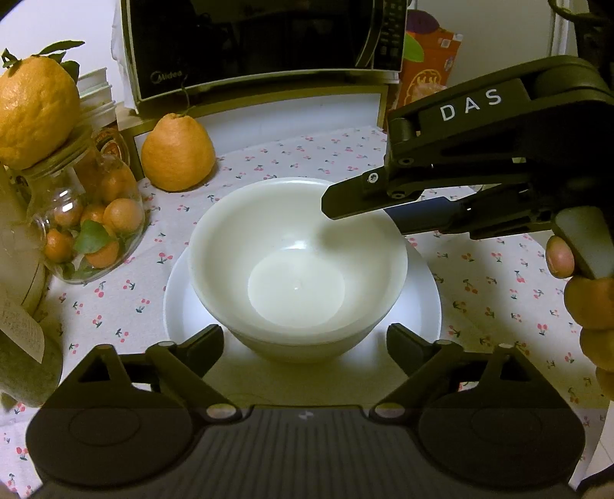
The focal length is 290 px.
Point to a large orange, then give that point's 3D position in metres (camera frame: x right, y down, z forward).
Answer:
(177, 153), at (-0.142, -0.119, 0.279)

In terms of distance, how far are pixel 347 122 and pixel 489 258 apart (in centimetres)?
37.3

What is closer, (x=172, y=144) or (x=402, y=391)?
(x=402, y=391)

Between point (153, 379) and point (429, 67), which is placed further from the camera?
point (429, 67)

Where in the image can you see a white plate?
(424, 303)

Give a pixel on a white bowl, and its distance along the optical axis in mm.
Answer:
(297, 264), 183 mm

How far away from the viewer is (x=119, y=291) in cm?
20.9

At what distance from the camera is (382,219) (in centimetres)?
15.9

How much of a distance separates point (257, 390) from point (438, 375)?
114 mm

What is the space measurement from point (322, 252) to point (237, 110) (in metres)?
0.316

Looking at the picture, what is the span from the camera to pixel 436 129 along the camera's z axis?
0.071 meters

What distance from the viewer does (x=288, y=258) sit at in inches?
7.28

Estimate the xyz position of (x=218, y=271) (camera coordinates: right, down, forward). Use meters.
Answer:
(-0.046, 0.006, 0.148)

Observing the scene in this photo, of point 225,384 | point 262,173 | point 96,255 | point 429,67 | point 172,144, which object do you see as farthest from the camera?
point 429,67

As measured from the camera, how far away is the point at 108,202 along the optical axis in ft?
0.765

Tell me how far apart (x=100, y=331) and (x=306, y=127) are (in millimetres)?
434

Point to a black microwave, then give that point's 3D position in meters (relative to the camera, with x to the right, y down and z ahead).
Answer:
(265,42), at (-0.051, -0.280, 0.285)

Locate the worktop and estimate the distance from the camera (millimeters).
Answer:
(499, 284), 229 millimeters

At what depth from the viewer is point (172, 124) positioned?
27.0 centimetres

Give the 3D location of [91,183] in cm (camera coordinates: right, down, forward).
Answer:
(-20.2, -7.2, 20.6)

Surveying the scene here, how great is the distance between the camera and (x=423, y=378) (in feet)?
0.236

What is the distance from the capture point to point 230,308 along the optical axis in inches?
5.23
